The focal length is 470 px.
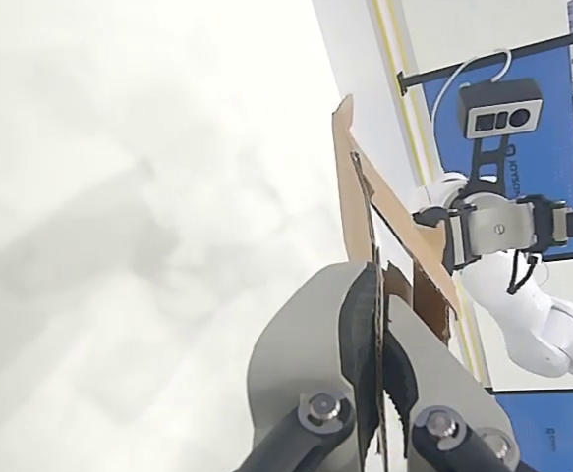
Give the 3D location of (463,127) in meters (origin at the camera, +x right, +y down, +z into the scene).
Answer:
(0.146, -0.092, 0.386)

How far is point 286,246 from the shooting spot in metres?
0.599

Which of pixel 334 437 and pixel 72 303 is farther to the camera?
pixel 72 303

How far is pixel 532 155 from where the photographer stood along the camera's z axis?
2.969 meters

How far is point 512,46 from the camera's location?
273.6 cm

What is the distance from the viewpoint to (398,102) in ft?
10.120

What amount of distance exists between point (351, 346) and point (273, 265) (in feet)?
1.534

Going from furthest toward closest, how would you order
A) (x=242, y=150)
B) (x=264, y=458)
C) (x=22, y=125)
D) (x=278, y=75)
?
1. (x=278, y=75)
2. (x=242, y=150)
3. (x=22, y=125)
4. (x=264, y=458)

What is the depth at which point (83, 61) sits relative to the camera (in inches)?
15.20

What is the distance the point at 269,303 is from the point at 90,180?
24.2 centimetres

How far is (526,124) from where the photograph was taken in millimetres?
377

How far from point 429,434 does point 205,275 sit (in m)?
0.399

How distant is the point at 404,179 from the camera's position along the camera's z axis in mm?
3002

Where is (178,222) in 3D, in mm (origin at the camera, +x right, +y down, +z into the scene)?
(-93, -11, 445)

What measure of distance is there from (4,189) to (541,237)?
37.6 cm

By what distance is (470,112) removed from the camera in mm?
373

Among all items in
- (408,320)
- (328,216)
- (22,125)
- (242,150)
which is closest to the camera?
(408,320)

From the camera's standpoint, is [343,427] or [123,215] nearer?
[343,427]

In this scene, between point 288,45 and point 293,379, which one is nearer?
point 293,379

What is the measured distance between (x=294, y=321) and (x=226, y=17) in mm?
515

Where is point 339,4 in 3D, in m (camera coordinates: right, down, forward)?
(0.268, -1.148, 2.479)

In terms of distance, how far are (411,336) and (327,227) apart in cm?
59.9

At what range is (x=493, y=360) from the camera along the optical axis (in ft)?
12.468
